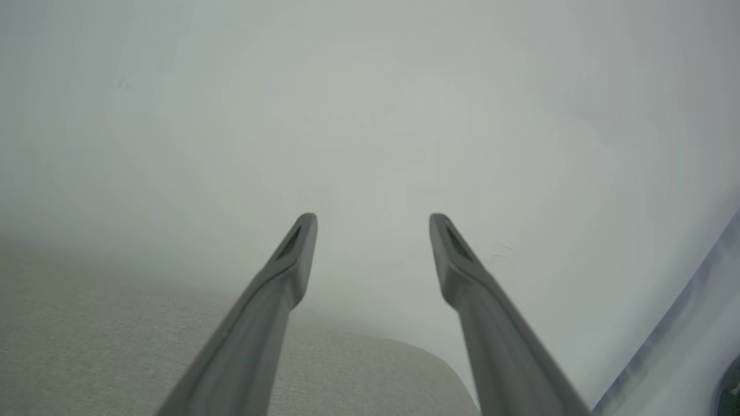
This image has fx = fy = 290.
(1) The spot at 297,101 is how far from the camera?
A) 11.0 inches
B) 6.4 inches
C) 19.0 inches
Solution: C
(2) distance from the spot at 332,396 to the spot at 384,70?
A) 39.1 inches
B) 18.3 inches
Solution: B
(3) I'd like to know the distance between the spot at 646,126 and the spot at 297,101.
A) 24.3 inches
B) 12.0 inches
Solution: A
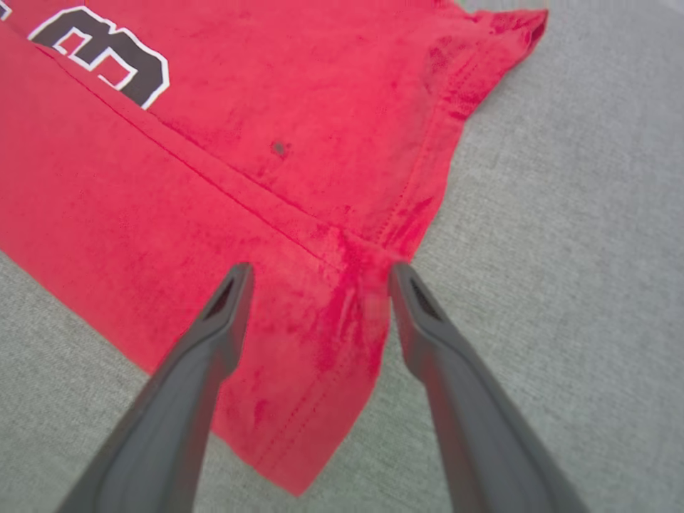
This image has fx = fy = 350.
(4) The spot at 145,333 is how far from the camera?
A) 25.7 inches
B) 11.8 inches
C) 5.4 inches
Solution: C
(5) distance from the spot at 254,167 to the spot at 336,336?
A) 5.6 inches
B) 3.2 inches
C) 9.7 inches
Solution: B
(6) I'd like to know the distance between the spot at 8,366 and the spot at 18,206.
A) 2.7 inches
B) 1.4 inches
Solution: A
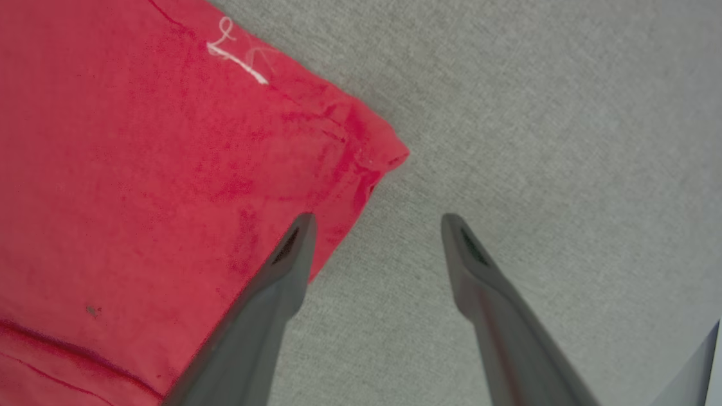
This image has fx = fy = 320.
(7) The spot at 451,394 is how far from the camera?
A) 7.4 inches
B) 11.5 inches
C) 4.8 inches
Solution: A
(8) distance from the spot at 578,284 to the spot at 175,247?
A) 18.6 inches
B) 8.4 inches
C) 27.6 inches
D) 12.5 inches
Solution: B
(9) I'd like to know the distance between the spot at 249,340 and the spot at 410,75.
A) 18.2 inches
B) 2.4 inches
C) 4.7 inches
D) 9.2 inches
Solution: C
